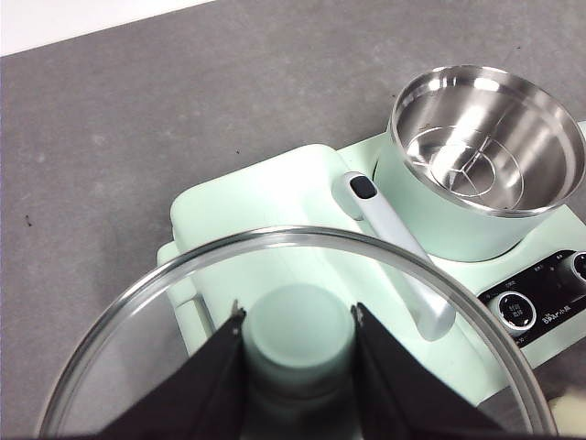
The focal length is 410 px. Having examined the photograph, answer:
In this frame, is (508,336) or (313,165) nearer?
(508,336)

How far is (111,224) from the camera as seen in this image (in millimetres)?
438

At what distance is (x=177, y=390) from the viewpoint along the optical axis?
0.080 meters

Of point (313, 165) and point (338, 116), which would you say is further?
point (338, 116)

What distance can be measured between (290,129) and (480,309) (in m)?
0.396

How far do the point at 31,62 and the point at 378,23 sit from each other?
490 millimetres

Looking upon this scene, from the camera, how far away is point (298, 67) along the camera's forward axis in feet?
1.886

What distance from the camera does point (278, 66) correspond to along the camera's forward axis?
1.884 ft

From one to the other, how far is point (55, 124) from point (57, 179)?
0.276ft

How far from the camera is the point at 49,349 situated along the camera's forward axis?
0.372 meters

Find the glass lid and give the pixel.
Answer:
(302,335)

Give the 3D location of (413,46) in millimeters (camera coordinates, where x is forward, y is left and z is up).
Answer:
(608, -165, 254)

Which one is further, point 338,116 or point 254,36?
point 254,36

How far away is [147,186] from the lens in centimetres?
46.4

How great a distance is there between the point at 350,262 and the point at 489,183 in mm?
163

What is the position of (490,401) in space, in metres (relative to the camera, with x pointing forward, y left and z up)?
(0.354, -0.161, -0.153)

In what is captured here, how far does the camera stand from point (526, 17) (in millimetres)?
655

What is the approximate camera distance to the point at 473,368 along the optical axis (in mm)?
288
